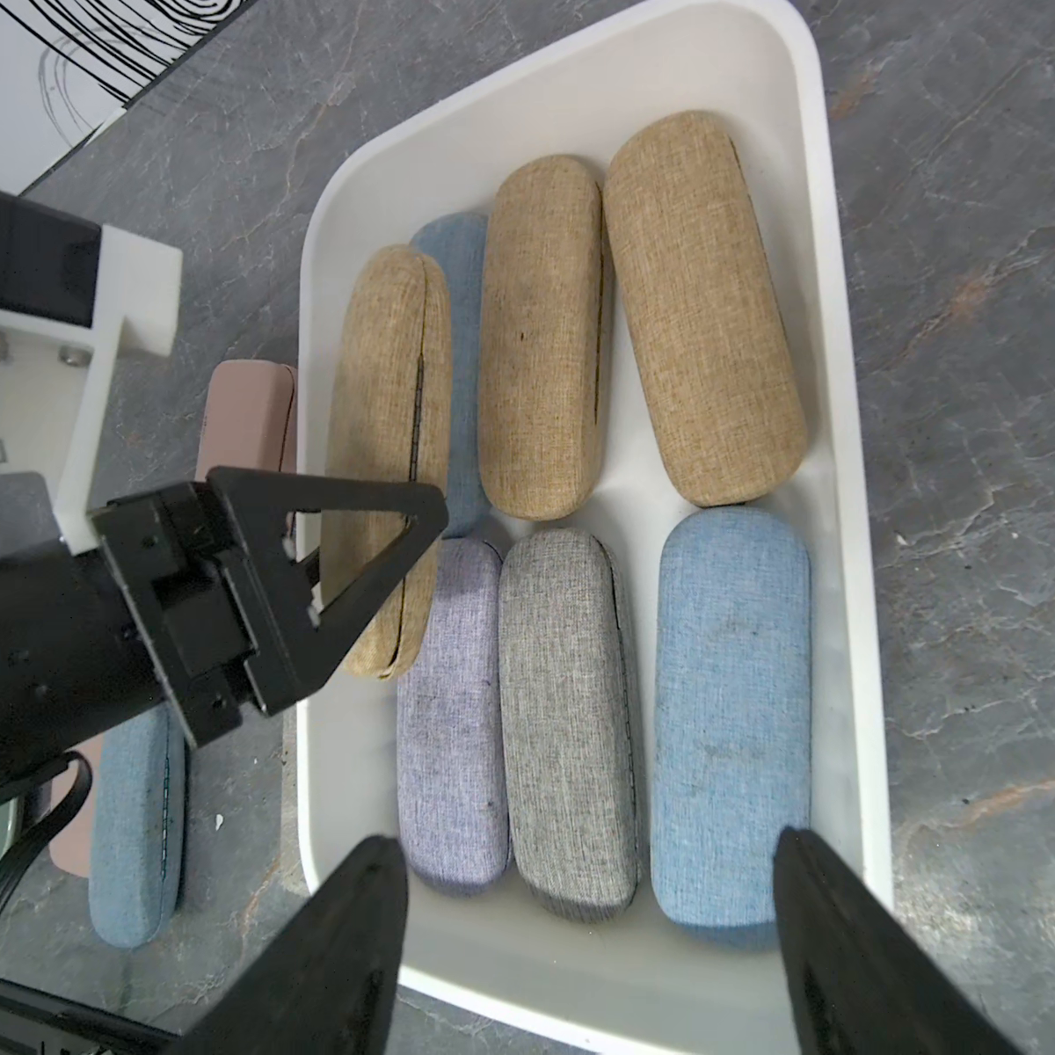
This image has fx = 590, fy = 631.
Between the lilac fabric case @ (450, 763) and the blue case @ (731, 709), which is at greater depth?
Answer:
Probably the lilac fabric case.
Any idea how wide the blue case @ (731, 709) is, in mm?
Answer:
Close to 58 millimeters.
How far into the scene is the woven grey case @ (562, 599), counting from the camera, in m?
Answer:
It's about 0.255 meters away.
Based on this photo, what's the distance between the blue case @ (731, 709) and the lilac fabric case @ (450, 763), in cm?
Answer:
Somewhere around 13.4 centimeters.
